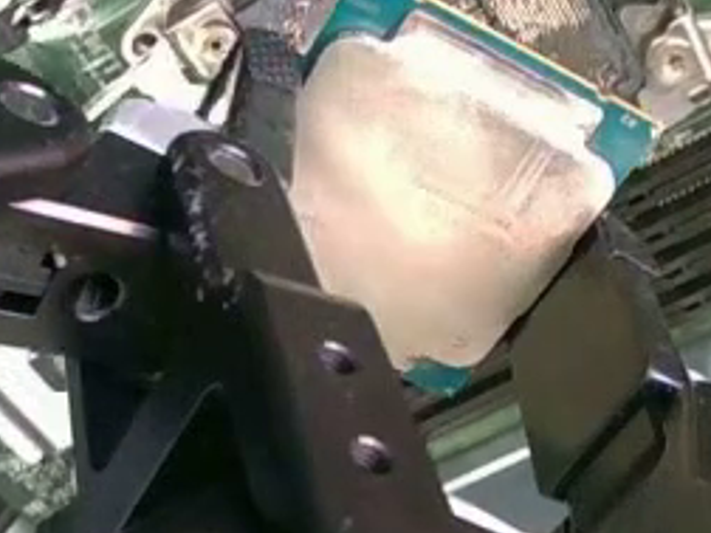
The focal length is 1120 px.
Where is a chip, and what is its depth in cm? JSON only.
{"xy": [452, 181], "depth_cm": 13.8}
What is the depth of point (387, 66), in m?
0.136
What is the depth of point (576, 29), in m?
0.203
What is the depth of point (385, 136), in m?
0.137
